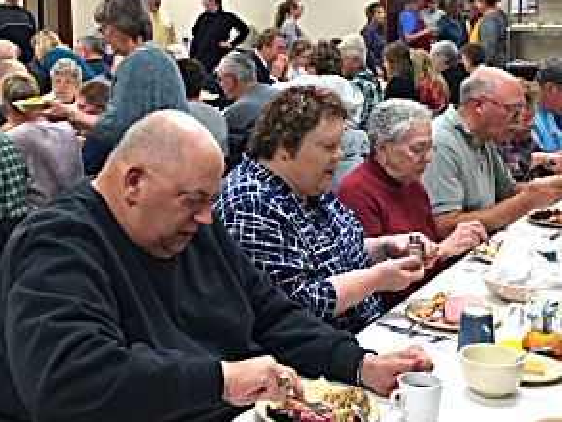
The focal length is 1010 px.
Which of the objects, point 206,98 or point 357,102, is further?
point 206,98

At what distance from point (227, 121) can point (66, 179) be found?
1.76 m

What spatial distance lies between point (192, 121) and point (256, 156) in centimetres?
73

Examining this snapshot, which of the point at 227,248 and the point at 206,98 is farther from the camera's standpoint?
the point at 206,98

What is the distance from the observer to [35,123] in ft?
14.1

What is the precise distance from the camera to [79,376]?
1537 mm

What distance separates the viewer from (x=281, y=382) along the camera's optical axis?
1703 millimetres

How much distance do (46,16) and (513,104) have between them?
11.1 metres

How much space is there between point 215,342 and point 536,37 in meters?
11.0

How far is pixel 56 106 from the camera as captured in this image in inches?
187

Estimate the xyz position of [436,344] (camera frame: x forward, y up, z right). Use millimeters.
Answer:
(2263, -297, 345)

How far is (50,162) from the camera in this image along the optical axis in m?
4.22

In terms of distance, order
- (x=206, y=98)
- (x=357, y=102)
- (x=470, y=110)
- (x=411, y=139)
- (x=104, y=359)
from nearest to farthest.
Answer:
1. (x=104, y=359)
2. (x=411, y=139)
3. (x=470, y=110)
4. (x=357, y=102)
5. (x=206, y=98)

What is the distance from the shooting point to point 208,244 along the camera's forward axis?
2059 millimetres

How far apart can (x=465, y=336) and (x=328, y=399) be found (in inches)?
17.9

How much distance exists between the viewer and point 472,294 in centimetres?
268

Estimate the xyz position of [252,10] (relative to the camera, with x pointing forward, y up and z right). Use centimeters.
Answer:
(1372, 272, -39)

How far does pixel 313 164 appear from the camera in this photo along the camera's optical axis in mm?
2540

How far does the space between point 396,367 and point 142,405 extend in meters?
0.58

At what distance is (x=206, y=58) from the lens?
11460 mm

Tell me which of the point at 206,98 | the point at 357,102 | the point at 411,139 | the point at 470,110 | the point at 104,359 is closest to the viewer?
the point at 104,359

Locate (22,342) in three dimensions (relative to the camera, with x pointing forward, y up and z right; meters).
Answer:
(1.58, -0.21, -0.41)

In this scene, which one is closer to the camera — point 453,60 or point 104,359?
point 104,359
